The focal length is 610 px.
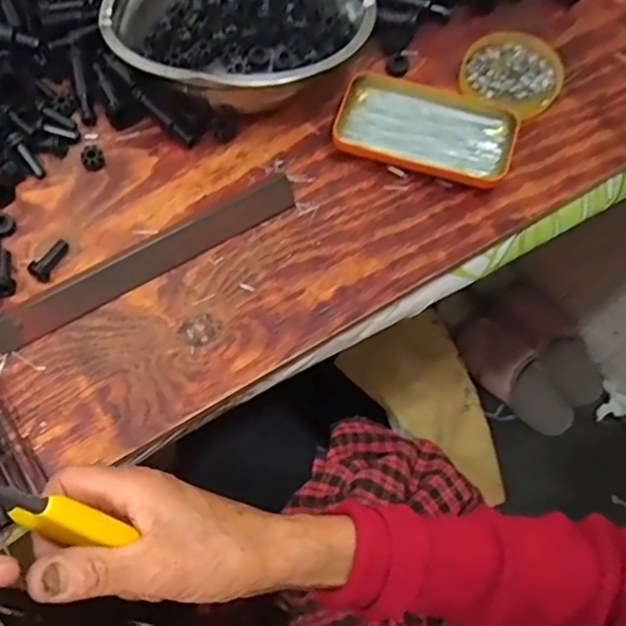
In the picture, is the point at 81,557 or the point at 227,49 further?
the point at 227,49

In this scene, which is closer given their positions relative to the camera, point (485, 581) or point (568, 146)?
point (485, 581)

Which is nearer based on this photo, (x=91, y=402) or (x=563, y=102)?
(x=91, y=402)

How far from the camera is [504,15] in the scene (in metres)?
0.657

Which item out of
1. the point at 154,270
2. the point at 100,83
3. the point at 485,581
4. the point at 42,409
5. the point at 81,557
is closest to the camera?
the point at 81,557

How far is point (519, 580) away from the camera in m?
0.316

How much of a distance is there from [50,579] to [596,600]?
269 mm

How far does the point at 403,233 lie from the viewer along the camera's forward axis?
0.531 meters

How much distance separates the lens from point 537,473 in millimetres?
1248

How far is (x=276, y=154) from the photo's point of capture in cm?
54.6

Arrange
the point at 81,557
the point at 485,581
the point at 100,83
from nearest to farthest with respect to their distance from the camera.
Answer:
the point at 81,557
the point at 485,581
the point at 100,83

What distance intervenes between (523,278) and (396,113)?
93.3 cm

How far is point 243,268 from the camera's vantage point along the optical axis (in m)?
0.503

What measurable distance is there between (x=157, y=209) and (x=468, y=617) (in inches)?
15.01

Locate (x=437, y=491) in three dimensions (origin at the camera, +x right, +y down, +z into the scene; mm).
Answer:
(107, 157, 533)

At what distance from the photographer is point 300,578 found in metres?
0.296

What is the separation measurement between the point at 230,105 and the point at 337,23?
0.120m

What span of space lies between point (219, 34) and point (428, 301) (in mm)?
304

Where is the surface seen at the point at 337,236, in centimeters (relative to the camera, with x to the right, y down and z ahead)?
(1.7, -5.9, 52.1)

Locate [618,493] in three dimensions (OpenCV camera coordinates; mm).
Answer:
(600, 365, 1258)

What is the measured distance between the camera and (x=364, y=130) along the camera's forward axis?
561mm

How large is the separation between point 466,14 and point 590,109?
0.480 ft

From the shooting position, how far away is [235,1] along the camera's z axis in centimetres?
59.0
